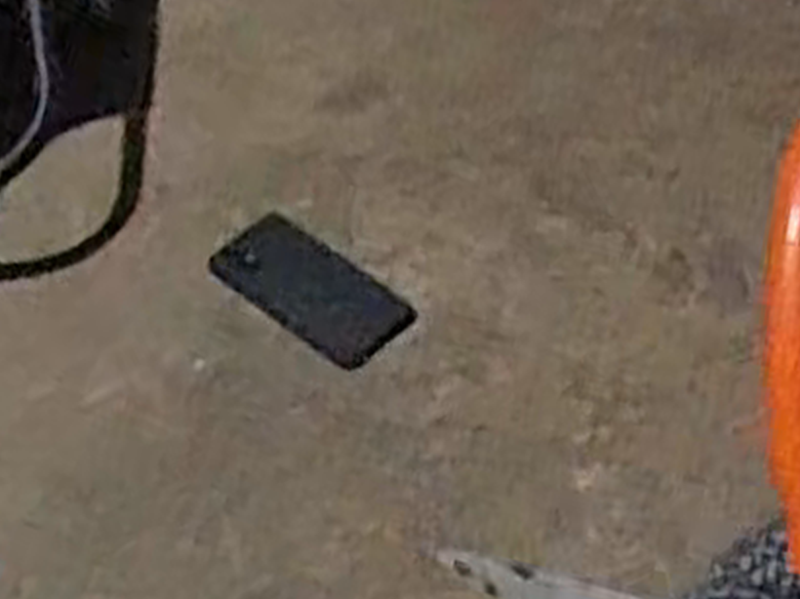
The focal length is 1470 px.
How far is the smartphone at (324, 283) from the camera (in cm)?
107.1
